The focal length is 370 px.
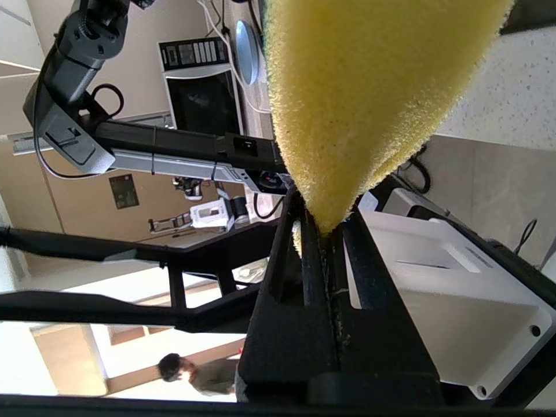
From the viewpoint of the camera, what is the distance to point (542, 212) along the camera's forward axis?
1.327 m

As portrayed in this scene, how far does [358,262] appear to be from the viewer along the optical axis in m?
0.099

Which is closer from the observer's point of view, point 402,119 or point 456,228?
point 402,119

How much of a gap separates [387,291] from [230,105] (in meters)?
1.617

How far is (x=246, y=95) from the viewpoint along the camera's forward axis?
1.497 m

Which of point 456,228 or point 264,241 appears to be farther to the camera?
point 456,228

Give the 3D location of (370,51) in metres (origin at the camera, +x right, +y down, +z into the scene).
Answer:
(0.019, -0.032, 0.076)

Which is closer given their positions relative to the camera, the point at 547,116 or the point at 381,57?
the point at 381,57

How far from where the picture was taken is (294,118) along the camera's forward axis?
9.0 cm

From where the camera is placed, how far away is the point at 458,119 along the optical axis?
1.386ft

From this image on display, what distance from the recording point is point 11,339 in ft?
8.987

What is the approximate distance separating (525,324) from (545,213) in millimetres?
1171

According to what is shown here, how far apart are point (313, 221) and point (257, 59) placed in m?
1.197

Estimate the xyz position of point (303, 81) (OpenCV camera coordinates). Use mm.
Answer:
(6, -29, 84)

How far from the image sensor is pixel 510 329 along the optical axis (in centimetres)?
38.4

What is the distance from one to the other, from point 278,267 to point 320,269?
12 mm

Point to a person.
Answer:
(194, 373)

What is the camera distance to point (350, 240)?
0.345ft
